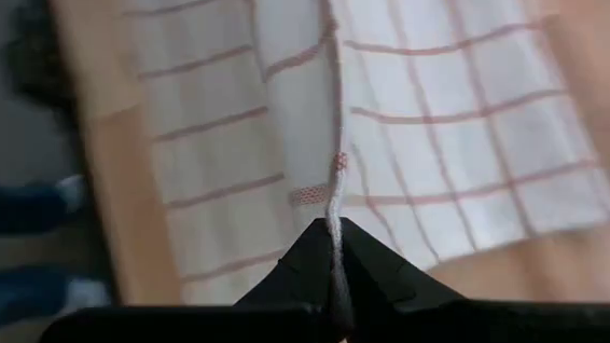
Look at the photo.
the surface at (137, 99) z distance from camera (cm)	30.7
the surface at (583, 208) distance from lens (cm)	28.0
closest to lens, the surface at (92, 96) or the surface at (316, 276)	surface at (316, 276)
the surface at (316, 276) ↔ the surface at (156, 288) distance (cm)	25.3
the surface at (559, 9) observed depth (cm)	31.2
the surface at (156, 288) distance from viewpoint (cm)	27.7
